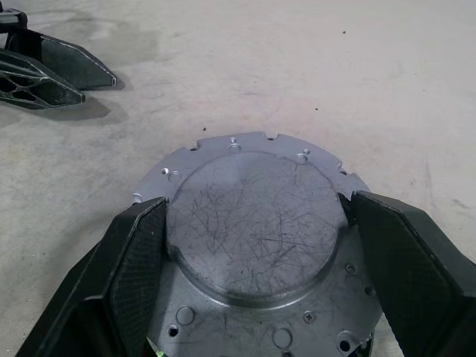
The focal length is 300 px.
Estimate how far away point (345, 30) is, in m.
0.249
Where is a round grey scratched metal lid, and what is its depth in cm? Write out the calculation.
Pixel: (262, 245)
Edge pixels: (170, 258), (358, 237)
Apparent span = √((358 - 170)² + (258 - 237)²) = 189 px
Physical span ≈ 6.1 cm
Distance = focal length · physical span / apparent span = 300 · 6.1 / 189 = 9.7 cm
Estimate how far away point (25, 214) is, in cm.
14.1
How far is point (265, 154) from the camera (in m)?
0.112
